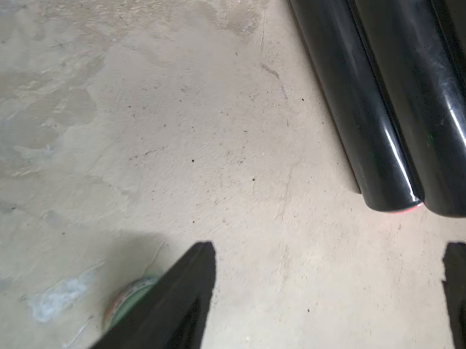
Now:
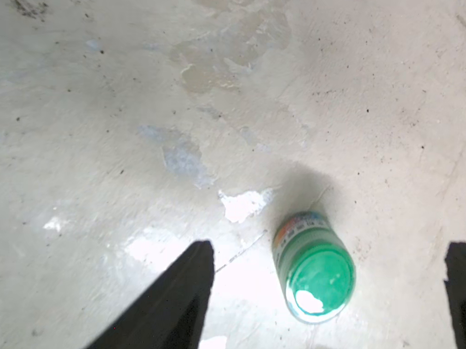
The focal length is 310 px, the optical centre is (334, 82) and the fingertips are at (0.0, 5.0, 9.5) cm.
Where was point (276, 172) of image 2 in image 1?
[96, 248]
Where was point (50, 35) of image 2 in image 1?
out of view
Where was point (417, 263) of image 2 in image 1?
[270, 288]
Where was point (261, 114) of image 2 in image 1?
[69, 193]
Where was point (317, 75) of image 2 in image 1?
[132, 140]
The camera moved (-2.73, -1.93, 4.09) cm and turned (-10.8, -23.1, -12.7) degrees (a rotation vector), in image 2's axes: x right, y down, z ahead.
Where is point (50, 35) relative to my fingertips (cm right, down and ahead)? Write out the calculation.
In image 1: out of view, so can't triangulate
Estimated depth ~ 12.6 cm
Right of the camera = (x - centre x) * depth / focal length = (50 - 334) * 12.6 / 310 = -11.5 cm
Down from the camera = (y - centre y) * depth / focal length = (35 - 82) * 12.6 / 310 = -1.9 cm
Offset = (right, down, depth) - fingertips = (-11.5, -1.9, 12.6) - (0.0, 5.0, 9.5) = (-11.5, -6.9, 3.1) cm
Is that point where the fingertips would close? no
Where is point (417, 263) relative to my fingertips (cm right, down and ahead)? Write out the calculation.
In image 1: (270, 288)
Lens distortion: small
Corrected for the turn = (270, 288) rotated by (10.8, 23.1, 12.7) degrees = (363, 205)
Disparity in y = 205 - 263 = -58 px
Pixels from centre = 205 - 82 = 123 px
Depth = (focal length * move down - pixels from centre * move ahead) / disparity = (310 * (-1.93) - 123 * 4.09) / (-58) = (-598.3 - 503.07) / (-58) = -1101.37 / (-58) = 19.0 cm
Right of the camera ~ 5.1 cm
Down from the camera ~ 10.5 cm
Offset = (right, down, depth) - fingertips = (5.1, 10.5, 19.0) - (0.0, 5.0, 9.5) = (5.1, 5.5, 9.5) cm
Is that point where the fingertips would close? no
